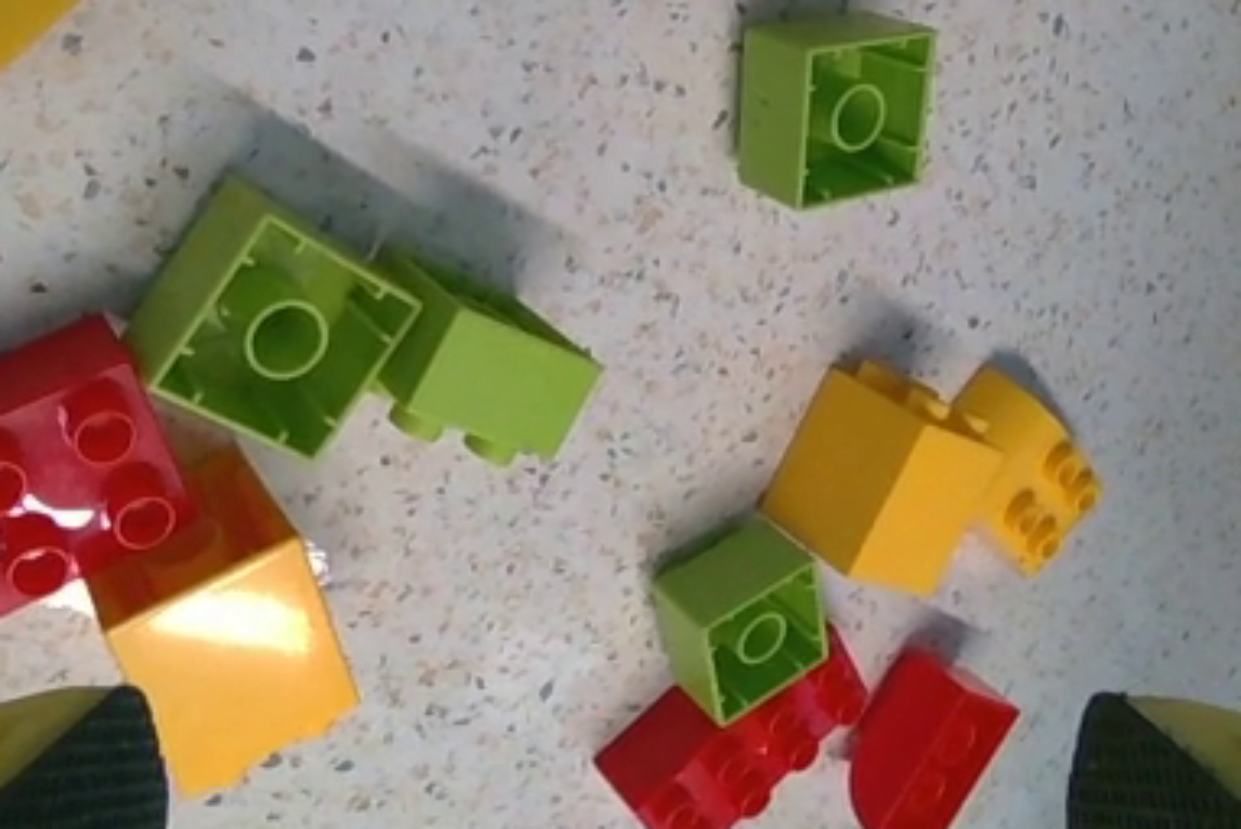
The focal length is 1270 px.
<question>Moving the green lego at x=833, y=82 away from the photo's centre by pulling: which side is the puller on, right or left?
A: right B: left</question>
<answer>A</answer>
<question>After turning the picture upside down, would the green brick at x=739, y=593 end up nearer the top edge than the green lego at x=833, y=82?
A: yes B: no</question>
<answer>A</answer>
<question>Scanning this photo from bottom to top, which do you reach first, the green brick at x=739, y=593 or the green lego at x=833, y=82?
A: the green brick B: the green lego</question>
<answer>A</answer>
